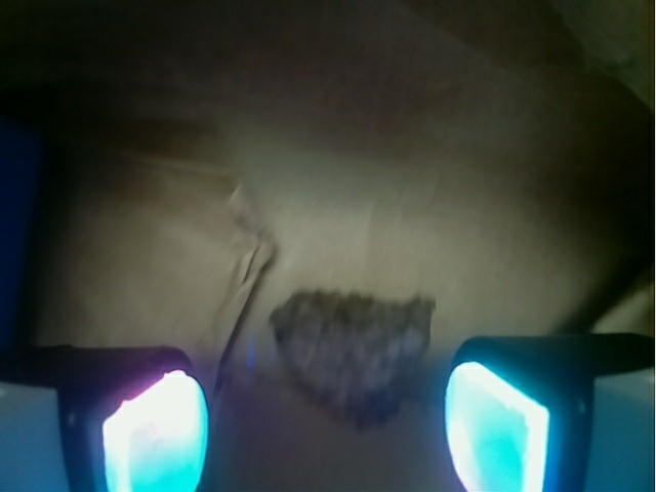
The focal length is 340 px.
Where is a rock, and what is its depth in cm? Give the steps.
Position in the image: (352, 345)
Edge pixels: (282, 355), (417, 364)
Span in the image = √((417 - 282)² + (364 - 355)²) = 135 px
True span ≈ 4.2 cm
Depth = focal length × true span / span in the image = 340 × 4.2 / 135 = 10.6 cm
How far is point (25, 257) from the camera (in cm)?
9.0
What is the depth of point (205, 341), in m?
0.098
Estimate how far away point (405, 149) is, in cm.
10.4
